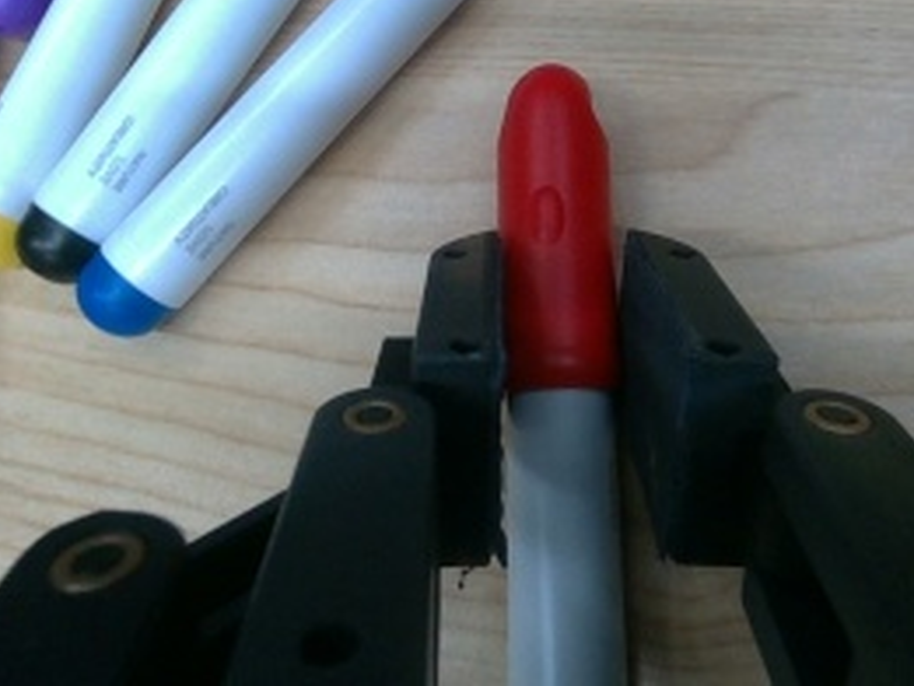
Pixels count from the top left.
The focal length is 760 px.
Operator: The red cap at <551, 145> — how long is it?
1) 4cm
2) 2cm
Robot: 1
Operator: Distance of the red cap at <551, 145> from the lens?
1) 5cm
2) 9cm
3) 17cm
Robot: 2
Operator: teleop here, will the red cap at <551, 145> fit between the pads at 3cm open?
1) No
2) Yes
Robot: 2
